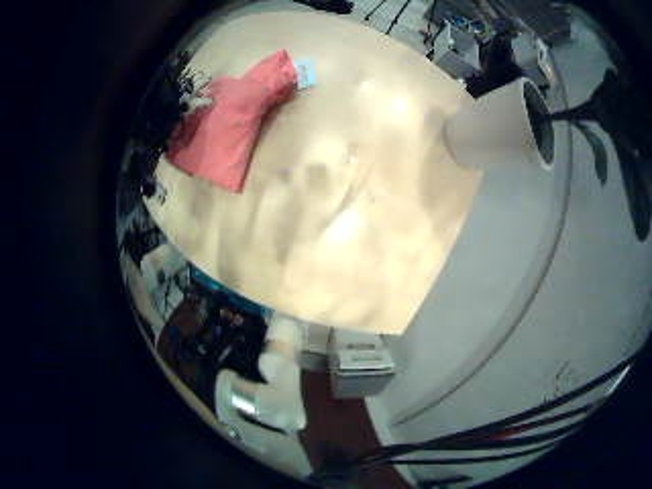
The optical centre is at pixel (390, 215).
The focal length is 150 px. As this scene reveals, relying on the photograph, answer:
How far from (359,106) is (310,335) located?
172.2 centimetres

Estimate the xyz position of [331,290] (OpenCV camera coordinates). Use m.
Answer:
(-0.141, 0.177, 0.324)

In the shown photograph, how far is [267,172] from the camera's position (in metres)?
0.243

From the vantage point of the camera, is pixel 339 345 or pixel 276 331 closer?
pixel 276 331

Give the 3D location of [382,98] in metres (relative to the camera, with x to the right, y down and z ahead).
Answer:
(-0.020, -0.256, 0.285)

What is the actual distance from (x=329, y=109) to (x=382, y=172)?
17.4 centimetres

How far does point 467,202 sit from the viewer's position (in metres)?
0.402

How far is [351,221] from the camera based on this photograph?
1.030ft

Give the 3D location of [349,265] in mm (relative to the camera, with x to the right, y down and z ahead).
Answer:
(-94, 114, 329)

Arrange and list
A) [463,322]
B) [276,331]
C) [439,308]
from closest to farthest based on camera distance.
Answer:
[276,331], [463,322], [439,308]

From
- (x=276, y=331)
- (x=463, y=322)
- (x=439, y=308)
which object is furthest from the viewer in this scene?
(x=439, y=308)

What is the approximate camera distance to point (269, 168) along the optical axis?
24.3cm

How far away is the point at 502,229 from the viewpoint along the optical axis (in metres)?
0.689

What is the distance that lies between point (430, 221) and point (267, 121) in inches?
16.96

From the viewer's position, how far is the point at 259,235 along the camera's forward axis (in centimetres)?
25.6

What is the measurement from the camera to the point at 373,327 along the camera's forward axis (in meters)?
0.382

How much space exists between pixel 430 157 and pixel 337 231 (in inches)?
10.65

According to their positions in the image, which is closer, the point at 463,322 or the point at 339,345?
the point at 463,322

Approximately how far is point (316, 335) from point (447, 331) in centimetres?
118.4

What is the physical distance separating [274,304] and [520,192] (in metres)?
1.093

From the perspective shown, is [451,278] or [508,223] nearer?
[508,223]

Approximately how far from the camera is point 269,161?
0.788 feet

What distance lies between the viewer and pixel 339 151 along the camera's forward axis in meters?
0.282
